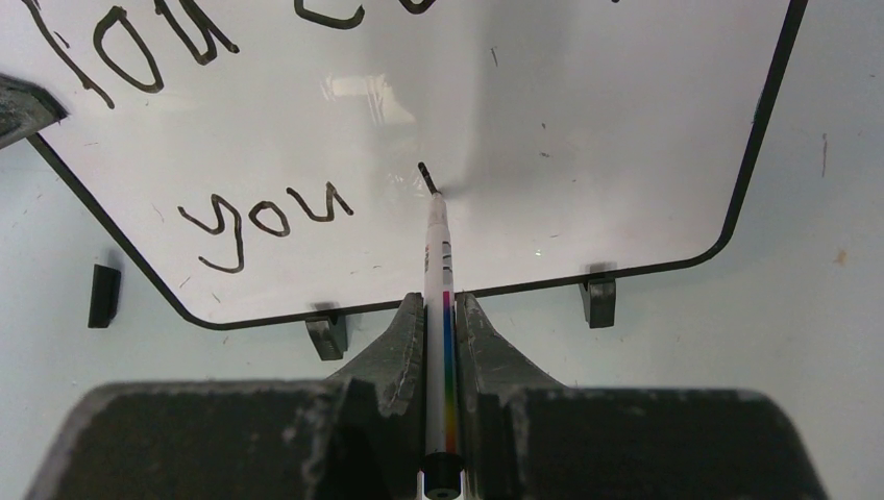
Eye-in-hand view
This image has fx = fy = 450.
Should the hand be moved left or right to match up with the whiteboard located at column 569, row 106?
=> right
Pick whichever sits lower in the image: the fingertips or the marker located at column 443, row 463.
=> the marker located at column 443, row 463
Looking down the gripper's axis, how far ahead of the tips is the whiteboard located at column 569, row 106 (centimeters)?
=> 6.9 centimeters
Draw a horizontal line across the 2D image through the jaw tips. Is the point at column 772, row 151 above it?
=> yes
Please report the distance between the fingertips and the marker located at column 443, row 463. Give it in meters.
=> 0.067 meters
